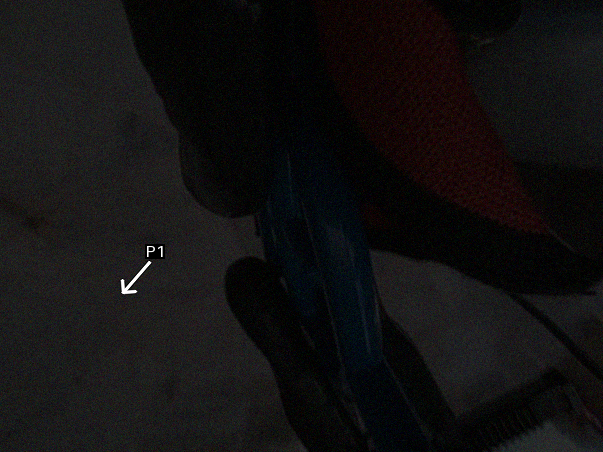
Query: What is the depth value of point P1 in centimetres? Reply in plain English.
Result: Somewhere near 107.7 centimetres.
